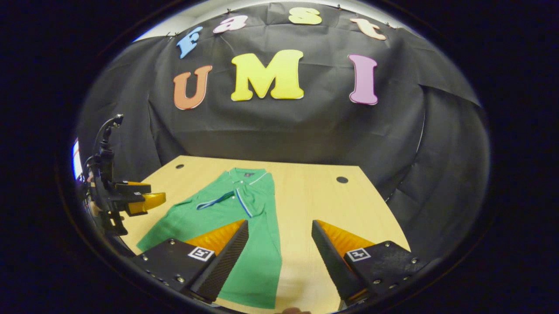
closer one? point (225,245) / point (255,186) point (225,245)
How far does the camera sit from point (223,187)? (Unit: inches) 19.6
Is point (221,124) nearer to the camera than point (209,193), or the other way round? point (209,193)
